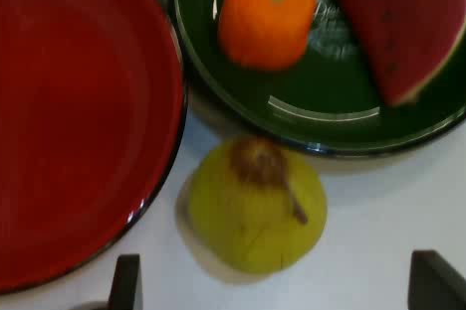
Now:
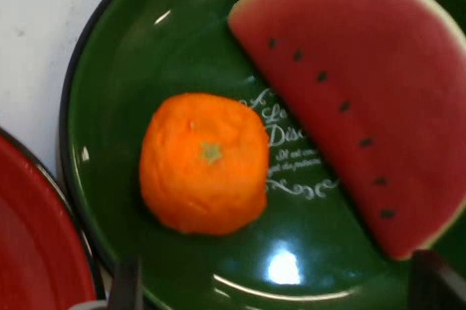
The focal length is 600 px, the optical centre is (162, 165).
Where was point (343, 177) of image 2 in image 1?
[363, 42]
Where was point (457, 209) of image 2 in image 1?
[439, 63]
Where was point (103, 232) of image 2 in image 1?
[191, 43]
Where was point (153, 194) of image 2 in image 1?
[231, 20]
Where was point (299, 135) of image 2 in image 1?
[337, 10]
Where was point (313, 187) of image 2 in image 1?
[340, 46]
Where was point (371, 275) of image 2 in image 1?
[371, 111]
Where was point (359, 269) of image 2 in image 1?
[364, 106]
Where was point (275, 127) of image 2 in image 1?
[321, 2]
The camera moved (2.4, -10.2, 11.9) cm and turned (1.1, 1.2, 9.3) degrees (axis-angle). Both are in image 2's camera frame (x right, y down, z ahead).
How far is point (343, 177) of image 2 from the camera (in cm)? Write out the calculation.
Same point in image 1: (363, 42)
Lens distortion: small
With the camera's turn undone = (363, 42) rotated by (-1.1, -1.2, -9.3) degrees = (327, 25)
Parallax in y = 25 - 177 = -152 px
Pixels from centre = 25 - 165 = -140 px
Depth = (focal length * move down - pixels from centre * move ahead) / parallax = (600 * (-10.2) - (-140) * 11.9) / (-152) = (-6120 - (-1666)) / (-152) = -4454 / (-152) = 29.3 cm
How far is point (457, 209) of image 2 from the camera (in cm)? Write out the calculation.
Same point in image 1: (439, 63)
Lens distortion: small
With the camera's turn undone = (439, 63) rotated by (-1.1, -1.2, -9.3) degrees = (404, 34)
Parallax in y = 34 - 209 = -175 px
Pixels from centre = 34 - 165 = -131 px
Depth = (focal length * move down - pixels from centre * move ahead) / parallax = (600 * (-10.2) - (-131) * 11.9) / (-175) = (-6120 - (-1558.9)) / (-175) = -4561.1 / (-175) = 26.1 cm
